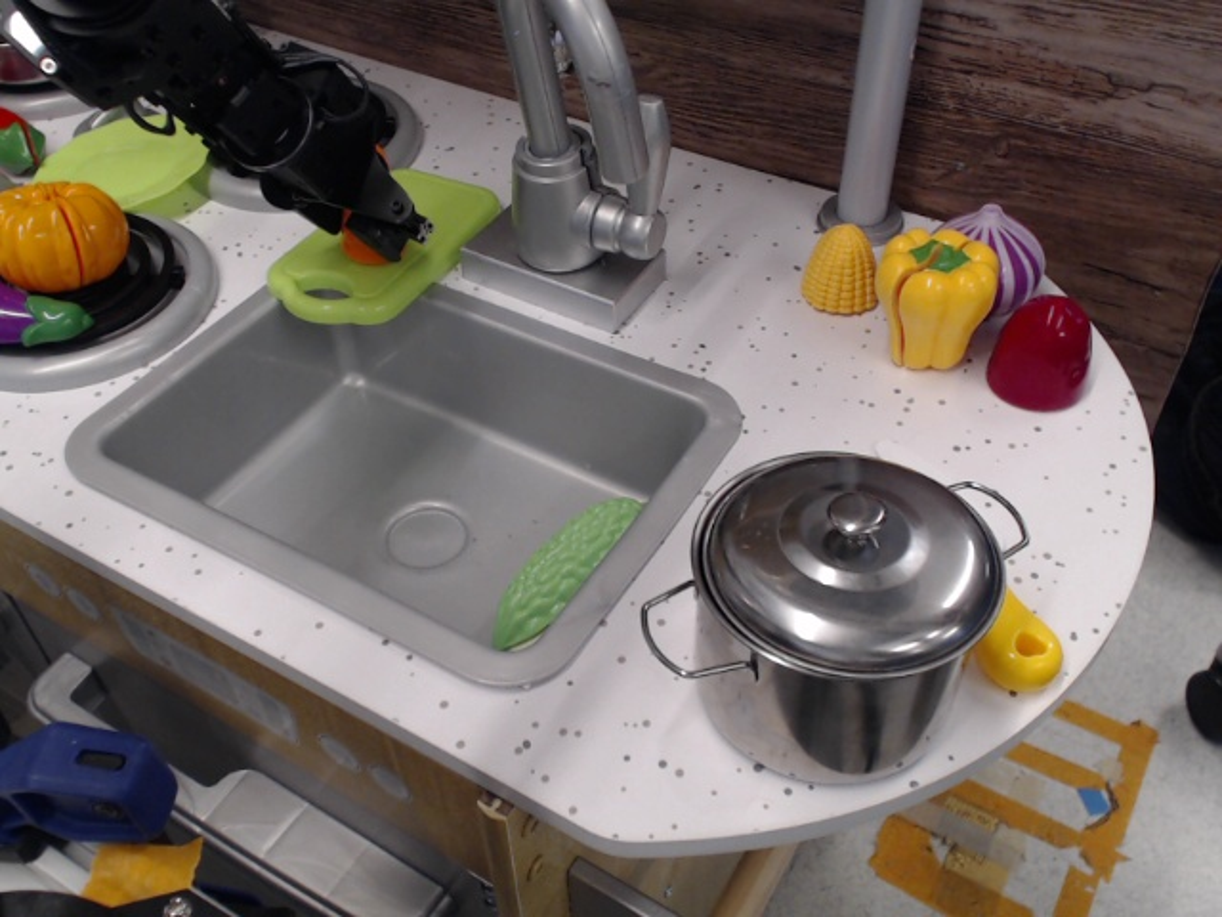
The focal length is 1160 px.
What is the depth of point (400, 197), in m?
0.503
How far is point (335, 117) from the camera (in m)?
0.487
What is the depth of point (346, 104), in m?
0.490
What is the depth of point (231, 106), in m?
0.438
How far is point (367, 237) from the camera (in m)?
0.521
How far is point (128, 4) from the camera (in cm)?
33.3
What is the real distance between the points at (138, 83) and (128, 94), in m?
0.005
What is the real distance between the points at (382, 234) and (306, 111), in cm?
7.1
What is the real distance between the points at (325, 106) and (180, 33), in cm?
10.7
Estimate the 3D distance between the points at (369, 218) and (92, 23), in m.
0.191
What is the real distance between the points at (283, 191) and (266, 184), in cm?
0.8
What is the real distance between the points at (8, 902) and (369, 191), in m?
0.328
